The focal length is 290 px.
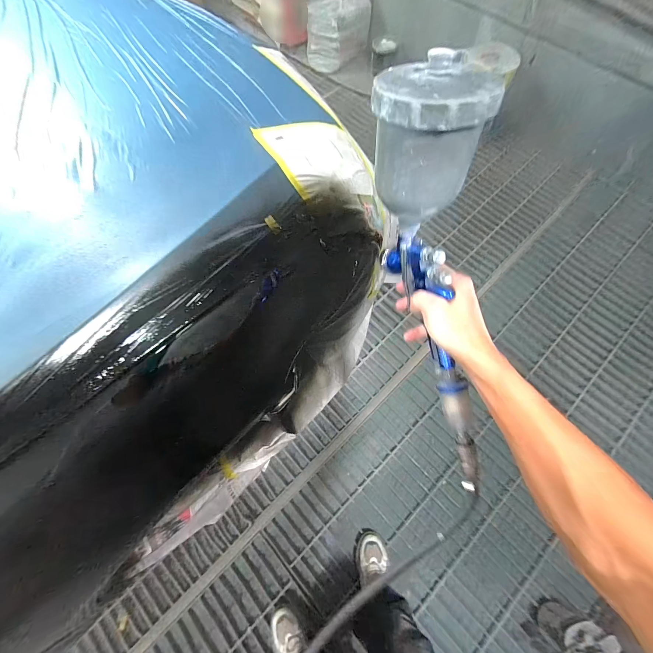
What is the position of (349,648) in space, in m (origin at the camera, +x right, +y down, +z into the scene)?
(0.069, 0.985, 0.901)

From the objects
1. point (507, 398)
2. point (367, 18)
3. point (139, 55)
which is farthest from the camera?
point (367, 18)

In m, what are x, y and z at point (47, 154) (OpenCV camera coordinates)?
(-0.421, -0.260, 0.446)

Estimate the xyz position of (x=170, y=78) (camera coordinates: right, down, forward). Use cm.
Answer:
(-30.2, -48.0, 57.1)

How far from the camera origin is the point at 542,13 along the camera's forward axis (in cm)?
114.3

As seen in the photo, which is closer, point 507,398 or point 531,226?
point 507,398

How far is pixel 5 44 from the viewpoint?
1.851 ft

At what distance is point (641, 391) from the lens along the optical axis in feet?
3.585

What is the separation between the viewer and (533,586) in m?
0.907

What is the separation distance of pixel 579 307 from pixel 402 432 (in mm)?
880

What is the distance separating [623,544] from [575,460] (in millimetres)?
63

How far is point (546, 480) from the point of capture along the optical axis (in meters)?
0.272

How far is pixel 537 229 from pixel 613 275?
0.339 meters

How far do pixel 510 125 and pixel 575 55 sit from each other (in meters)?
0.319

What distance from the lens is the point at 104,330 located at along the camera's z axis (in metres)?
0.357

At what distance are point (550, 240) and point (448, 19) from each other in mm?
1122

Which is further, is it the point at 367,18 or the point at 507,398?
the point at 367,18

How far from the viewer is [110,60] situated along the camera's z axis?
1.857ft

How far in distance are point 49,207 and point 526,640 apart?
1.533 metres

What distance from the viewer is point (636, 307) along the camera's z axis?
1173mm

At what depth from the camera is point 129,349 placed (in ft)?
1.254

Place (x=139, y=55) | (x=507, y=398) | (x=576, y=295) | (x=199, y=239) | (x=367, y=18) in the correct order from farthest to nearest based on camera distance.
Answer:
(x=367, y=18) > (x=576, y=295) > (x=139, y=55) > (x=199, y=239) > (x=507, y=398)
